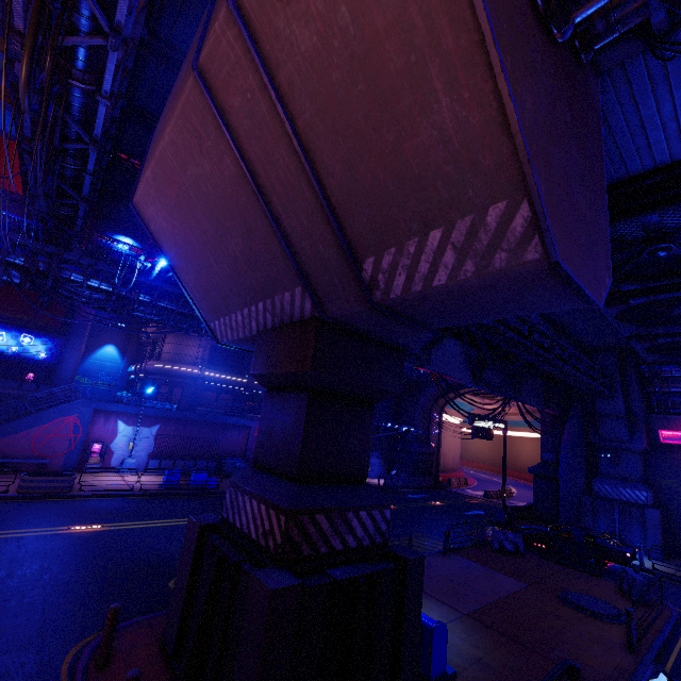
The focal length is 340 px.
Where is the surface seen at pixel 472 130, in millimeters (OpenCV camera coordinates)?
(1448, -2298, 3723)

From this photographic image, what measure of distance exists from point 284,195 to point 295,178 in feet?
1.45

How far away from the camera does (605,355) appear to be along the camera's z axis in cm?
2342

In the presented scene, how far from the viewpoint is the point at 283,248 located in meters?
6.78

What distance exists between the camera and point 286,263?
274 inches

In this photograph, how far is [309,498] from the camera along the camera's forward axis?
22.4 feet

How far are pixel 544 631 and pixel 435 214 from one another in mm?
13143

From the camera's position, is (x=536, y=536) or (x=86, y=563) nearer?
(x=86, y=563)

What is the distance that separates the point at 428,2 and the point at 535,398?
25.2 meters

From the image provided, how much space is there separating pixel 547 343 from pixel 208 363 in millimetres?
30622

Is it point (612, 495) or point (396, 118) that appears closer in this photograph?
point (396, 118)

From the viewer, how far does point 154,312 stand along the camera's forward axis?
891 inches

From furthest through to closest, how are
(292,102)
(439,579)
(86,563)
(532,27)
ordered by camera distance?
(439,579)
(86,563)
(292,102)
(532,27)

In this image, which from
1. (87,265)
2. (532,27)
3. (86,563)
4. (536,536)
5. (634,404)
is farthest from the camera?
(634,404)

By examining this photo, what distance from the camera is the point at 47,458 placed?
21.9 m

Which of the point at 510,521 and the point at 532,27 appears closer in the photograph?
the point at 532,27

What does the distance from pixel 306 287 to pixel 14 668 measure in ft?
31.3

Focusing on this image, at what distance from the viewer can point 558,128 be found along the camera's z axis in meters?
4.29

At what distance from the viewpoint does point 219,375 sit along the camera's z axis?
34.8 m

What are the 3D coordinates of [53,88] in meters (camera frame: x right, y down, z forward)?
(-7.61, -6.68, 9.04)

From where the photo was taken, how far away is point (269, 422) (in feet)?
27.4

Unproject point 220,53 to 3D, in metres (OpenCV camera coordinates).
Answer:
(-1.87, -4.48, 5.32)

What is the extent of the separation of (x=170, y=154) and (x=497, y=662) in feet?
47.9
